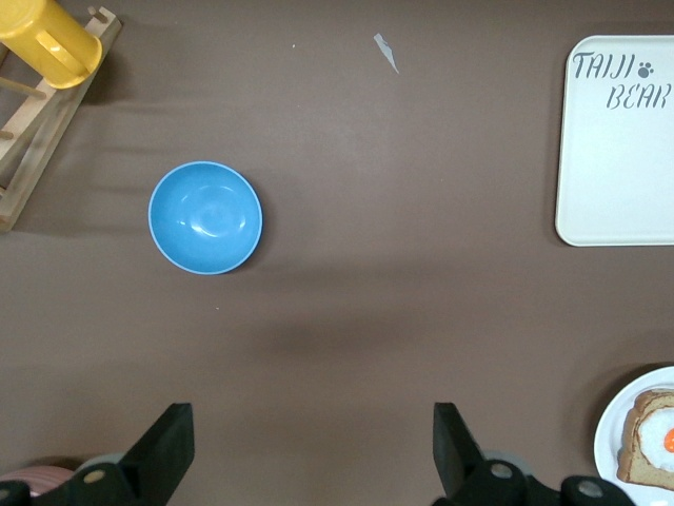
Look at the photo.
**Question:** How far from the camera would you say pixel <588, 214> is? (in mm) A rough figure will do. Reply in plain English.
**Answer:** The distance between the lens and pixel <588, 214> is 546mm.

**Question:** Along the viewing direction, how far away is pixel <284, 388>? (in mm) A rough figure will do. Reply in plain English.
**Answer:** Seen from the camera, pixel <284, 388> lies at a depth of 573mm.

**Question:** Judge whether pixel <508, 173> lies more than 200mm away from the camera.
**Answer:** yep

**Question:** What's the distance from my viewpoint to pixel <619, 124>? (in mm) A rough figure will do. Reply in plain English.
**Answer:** The range from the camera to pixel <619, 124> is 530mm.

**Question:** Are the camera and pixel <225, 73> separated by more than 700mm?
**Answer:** nope

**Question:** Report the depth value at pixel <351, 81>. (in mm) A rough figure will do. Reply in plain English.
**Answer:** The camera is separated from pixel <351, 81> by 512mm.

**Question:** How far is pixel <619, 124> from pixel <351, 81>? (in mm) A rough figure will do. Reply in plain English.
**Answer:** The Euclidean distance from pixel <619, 124> to pixel <351, 81> measures 356mm.

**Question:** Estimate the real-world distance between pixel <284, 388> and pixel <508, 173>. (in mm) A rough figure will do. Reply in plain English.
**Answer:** Straight-line distance, pixel <284, 388> to pixel <508, 173>: 422mm.

